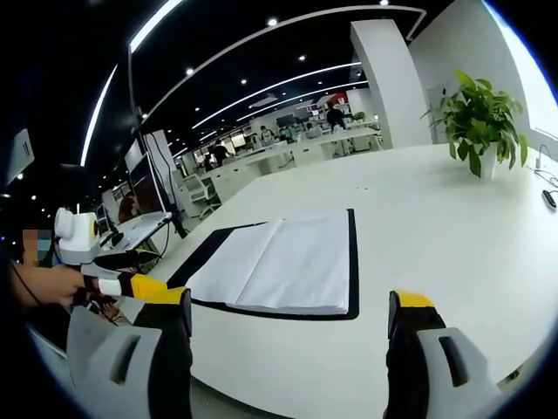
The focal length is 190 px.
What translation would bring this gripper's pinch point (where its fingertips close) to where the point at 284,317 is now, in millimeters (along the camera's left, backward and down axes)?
(7, -123, 96)

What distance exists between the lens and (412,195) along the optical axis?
42.5cm

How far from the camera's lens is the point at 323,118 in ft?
15.434

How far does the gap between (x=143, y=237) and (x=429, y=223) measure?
813mm

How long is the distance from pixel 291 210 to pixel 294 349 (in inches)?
17.43

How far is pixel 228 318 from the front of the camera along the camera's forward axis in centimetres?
27.1

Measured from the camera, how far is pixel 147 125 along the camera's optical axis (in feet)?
10.896

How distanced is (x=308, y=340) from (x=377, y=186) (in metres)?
0.513

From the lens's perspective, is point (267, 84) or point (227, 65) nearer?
point (227, 65)

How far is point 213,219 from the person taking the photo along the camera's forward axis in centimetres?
78.5

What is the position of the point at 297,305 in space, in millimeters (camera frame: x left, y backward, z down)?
(-16, -244, 135)

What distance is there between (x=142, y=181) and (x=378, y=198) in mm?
861

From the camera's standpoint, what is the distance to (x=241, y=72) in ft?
10.845

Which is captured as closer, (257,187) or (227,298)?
(227,298)

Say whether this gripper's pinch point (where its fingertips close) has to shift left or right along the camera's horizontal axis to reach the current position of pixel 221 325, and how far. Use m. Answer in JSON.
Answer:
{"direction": "left", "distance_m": 0.117}

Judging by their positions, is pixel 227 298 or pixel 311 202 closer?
pixel 227 298

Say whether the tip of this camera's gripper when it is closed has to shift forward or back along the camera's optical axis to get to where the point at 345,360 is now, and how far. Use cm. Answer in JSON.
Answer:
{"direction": "forward", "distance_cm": 3.2}

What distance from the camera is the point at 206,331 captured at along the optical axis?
0.821 feet

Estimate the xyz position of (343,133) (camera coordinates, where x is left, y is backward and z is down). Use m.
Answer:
(-0.922, -2.662, -1.272)

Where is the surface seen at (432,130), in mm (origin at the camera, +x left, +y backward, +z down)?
(-2664, -2299, -1506)

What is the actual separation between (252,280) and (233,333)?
0.114m

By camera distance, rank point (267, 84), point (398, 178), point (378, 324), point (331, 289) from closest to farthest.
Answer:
1. point (378, 324)
2. point (331, 289)
3. point (398, 178)
4. point (267, 84)

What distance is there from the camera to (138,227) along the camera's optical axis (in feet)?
2.025

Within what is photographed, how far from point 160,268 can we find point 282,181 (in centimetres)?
72.7

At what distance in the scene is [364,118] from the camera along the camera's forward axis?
468.9cm

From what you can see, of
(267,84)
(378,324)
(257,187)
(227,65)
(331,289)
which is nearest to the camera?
(378,324)

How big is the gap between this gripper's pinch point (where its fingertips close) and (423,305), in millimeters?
105
